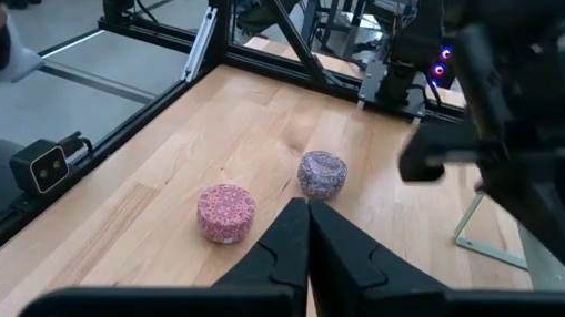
Prompt: What's the z-distance of the point at (x=296, y=266) from the camera?
A) 6.6 cm
B) 13.0 cm
Response: A)

Prompt: What's the z-distance of the point at (x=212, y=77) from the camera?
A) 38.8 cm
B) 21.9 cm
C) 68.8 cm
Response: C)

Prompt: What's the z-distance of the point at (x=500, y=225) from the camera?
A) 49.1 cm
B) 163.3 cm
C) 89.6 cm
D) 297.9 cm
Response: A)

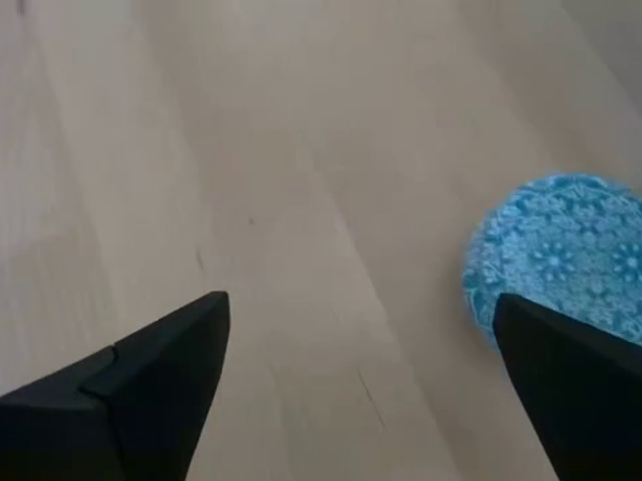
Prompt: What's the z-distance of the point at (x=474, y=86) from the camera?
A) 19.4 cm
B) 37.8 cm
Response: A)

Prompt: What's the z-distance of the point at (x=31, y=238) from the camera?
A) 7.5 cm
B) 11.4 cm
C) 17.4 cm
D) 4.9 cm
Response: C)

Prompt: What's the z-distance of the point at (x=411, y=122) from the camera?
A) 77.4 cm
B) 48.4 cm
C) 30.2 cm
D) 18.9 cm
Response: D)

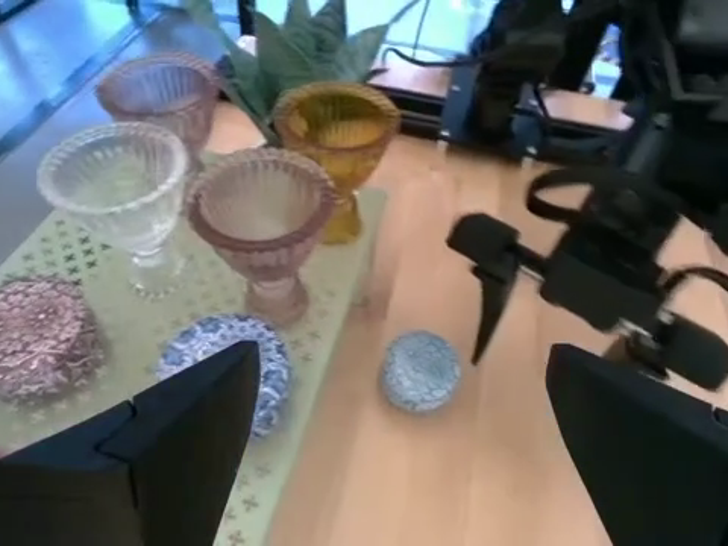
Prompt: What's the z-distance of the point at (x=596, y=222) from the camera?
A) 7.1 cm
B) 14.5 cm
C) 29.4 cm
Response: C)

Prompt: What's the z-distance of the point at (x=29, y=407) from the camera?
A) 13.4 cm
B) 24.7 cm
Response: B)

Prompt: What's the z-distance of the point at (x=698, y=480) from the camera?
A) 3.7 cm
B) 2.0 cm
C) 6.5 cm
D) 11.7 cm
Response: C)

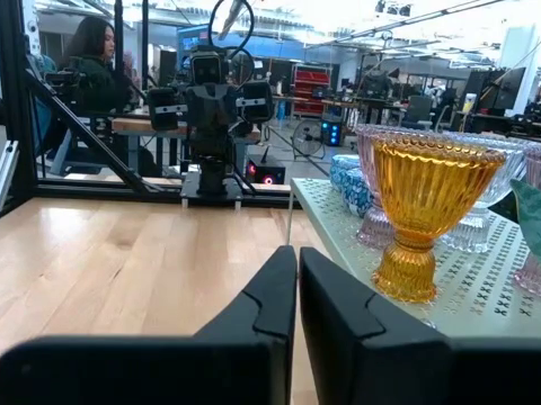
Prompt: What's the z-distance of the point at (x=339, y=379) from the camera?
A) 6.7 cm
B) 3.7 cm
Response: A)

Prompt: What's the z-distance of the point at (x=346, y=64) from the camera?
A) 883.0 cm
B) 487.5 cm
Response: B)

Prompt: What's the z-distance of the point at (x=38, y=253) from the camera?
A) 49.7 cm
B) 169.7 cm
C) 91.9 cm
D) 313.6 cm
Response: A)

